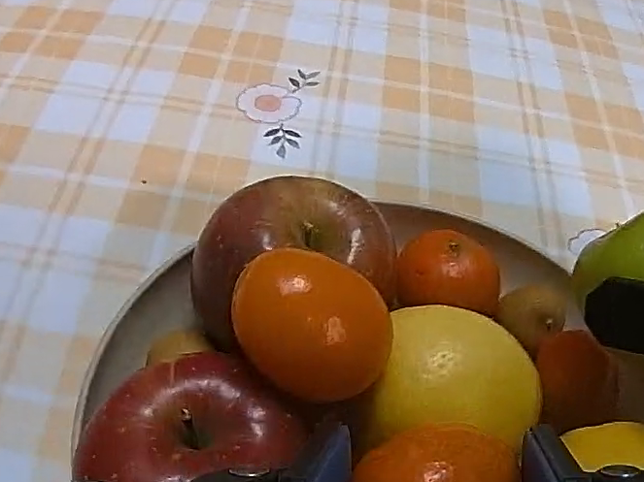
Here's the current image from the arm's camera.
1. How wide does the hand have to open to take the top orange near (310,322)? Answer in a sentence.
The width across the top orange near (310,322) works out to 4.2 cm.
2. Compute the norm of the vector from the lemon near (456,370) to the fruit bowl near (158,308). Answer in a sentence.
Between the lemon near (456,370) and the fruit bowl near (158,308), the distance is 10.1 cm.
3. Which would the camera see as farther away: the fruit bowl or the top orange near (310,322)? Answer in a sentence.
As for the fruit bowl and the top orange near (310,322), the farther away is the fruit bowl.
4. What's the z-distance of the lemon near (456,370) from the camera? Answer in a sentence.
The picture puts the lemon near (456,370) at a depth of 19.0 cm.
